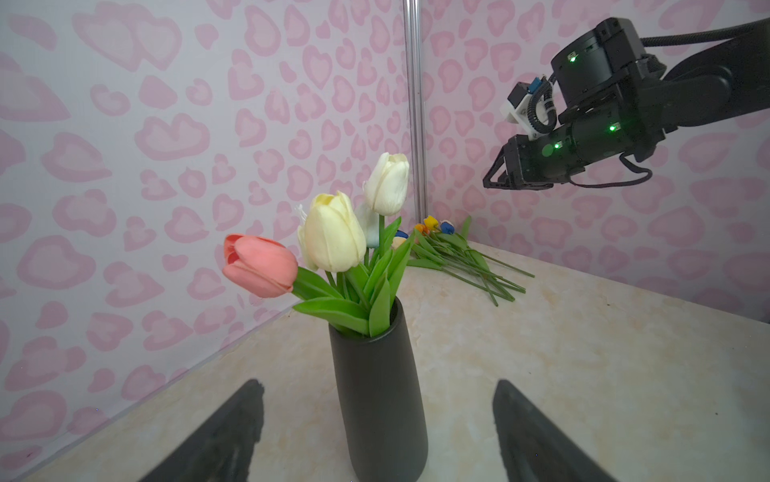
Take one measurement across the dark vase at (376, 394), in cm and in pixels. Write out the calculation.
Actual size: about 8.0 cm
Edges: (339, 402), (419, 387)
Size in pixels = sqrt((419 - 339)^2 + (402 - 387)^2) = 81 px
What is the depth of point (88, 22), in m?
0.355
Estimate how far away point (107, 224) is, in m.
0.405
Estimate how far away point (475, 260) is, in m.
0.641
